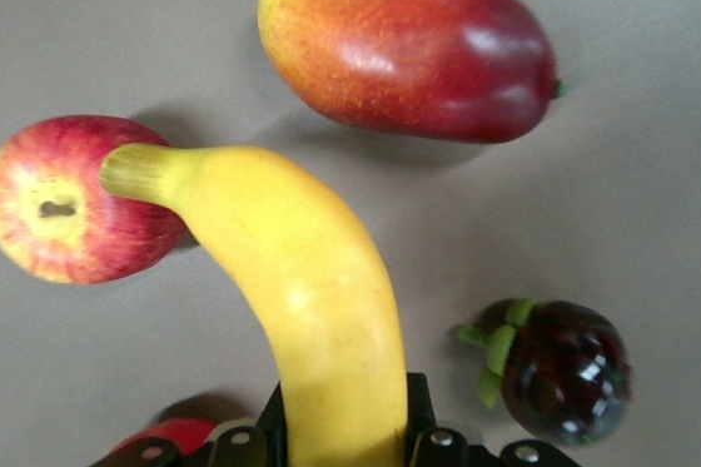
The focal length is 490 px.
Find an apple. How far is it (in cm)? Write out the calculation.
Location: (49, 214)
Edge pixels: (61, 117), (97, 282)
Size in the image = sqrt((97 - 61)^2 + (282 - 117)^2) = 169 px
Real size ≈ 6.5 cm
Distance from the camera = focal length * real size / size in the image = 490 * 6.5 / 169 = 18.8 cm
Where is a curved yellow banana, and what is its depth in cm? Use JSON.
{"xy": [299, 256], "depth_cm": 12.2}
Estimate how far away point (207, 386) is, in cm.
26.0
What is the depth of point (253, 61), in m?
0.228
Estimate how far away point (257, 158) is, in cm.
13.5
